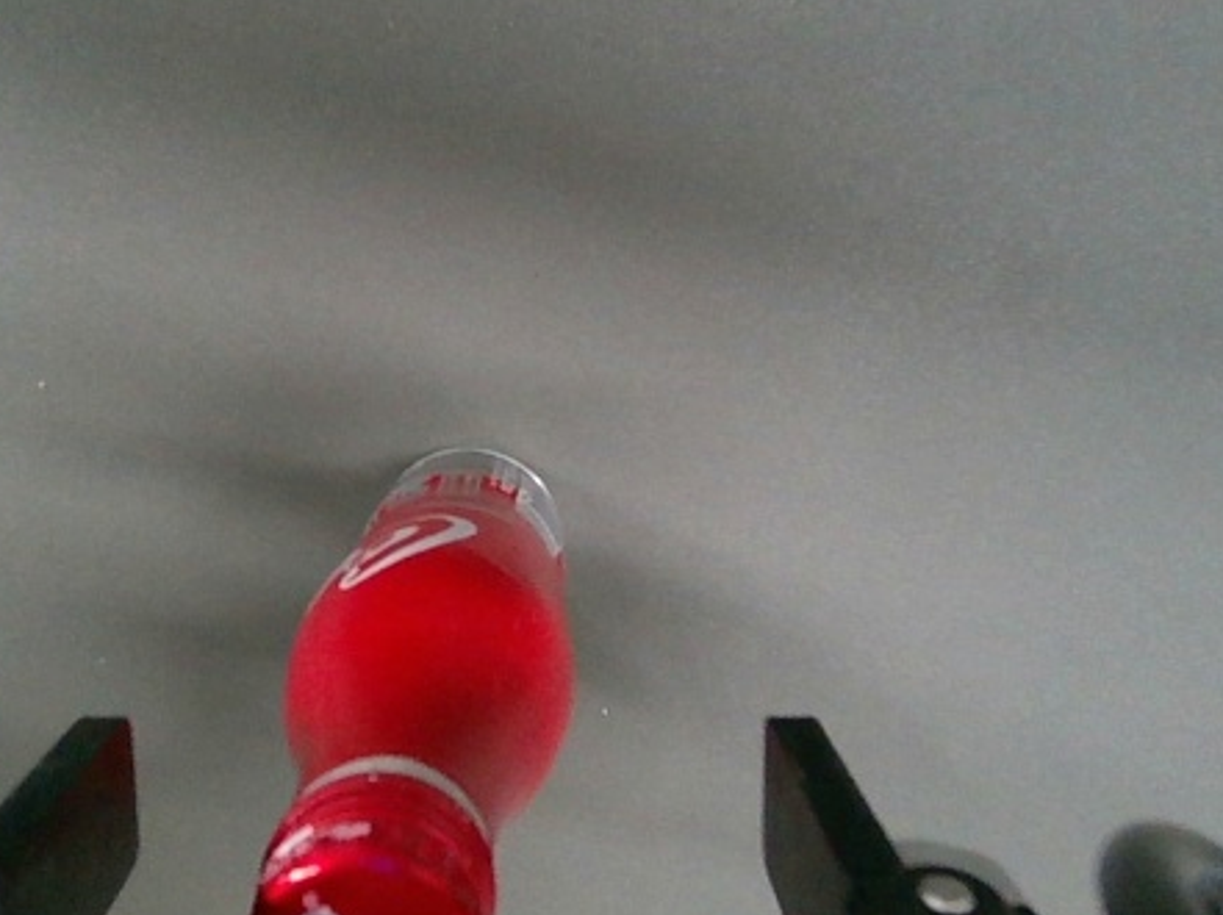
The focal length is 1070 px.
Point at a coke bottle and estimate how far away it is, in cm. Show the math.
Location: (431, 647)
Edges: (291, 727), (548, 767)
Span in the image = sqrt((548 - 291)**2 + (767 - 727)**2) = 260 px
True span ~ 4.2 cm
Distance = focal length * true span / span in the image = 1070 * 4.2 / 260 = 17.3 cm
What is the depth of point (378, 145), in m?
0.285
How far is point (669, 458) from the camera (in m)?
0.291
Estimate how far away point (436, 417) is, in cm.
29.1
